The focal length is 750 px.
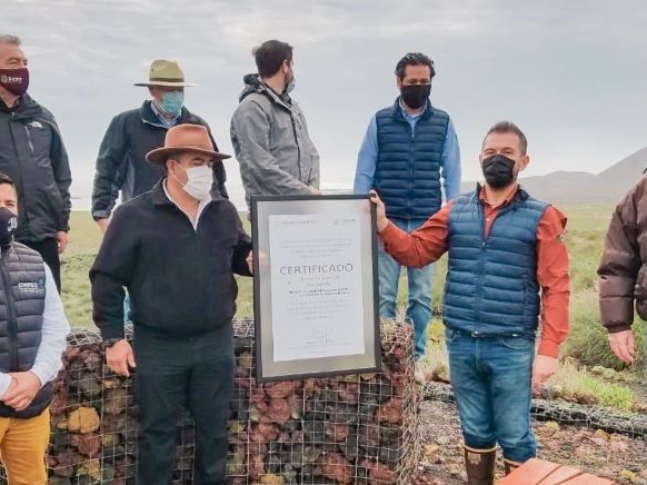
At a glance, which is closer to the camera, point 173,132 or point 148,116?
point 173,132

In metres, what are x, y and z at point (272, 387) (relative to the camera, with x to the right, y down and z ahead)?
(-0.37, 1.07, 5.54)

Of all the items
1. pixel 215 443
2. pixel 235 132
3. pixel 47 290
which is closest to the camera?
pixel 47 290

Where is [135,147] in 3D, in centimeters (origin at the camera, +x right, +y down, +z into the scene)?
(-161, -81, 636)

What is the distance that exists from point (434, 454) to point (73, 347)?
11.3ft

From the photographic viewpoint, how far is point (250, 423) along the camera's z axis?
5551mm

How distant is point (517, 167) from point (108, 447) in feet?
11.0

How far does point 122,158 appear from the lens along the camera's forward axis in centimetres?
646

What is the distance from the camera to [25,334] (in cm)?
402

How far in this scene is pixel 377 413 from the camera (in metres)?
5.60

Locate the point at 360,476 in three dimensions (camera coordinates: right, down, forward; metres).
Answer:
(0.28, 1.76, 5.67)

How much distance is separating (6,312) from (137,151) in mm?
2658

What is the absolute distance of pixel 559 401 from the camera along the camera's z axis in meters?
8.96

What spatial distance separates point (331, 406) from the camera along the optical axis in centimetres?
561

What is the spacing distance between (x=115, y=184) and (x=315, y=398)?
2.62 m

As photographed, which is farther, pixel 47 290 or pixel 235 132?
pixel 235 132

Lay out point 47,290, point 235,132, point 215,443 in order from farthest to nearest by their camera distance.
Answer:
1. point 235,132
2. point 215,443
3. point 47,290

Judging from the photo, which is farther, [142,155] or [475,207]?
[142,155]

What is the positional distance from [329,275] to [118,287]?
1.41 metres

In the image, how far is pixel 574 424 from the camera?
322 inches

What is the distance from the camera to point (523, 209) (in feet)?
15.3

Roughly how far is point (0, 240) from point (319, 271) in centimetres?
206

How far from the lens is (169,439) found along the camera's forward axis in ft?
16.1
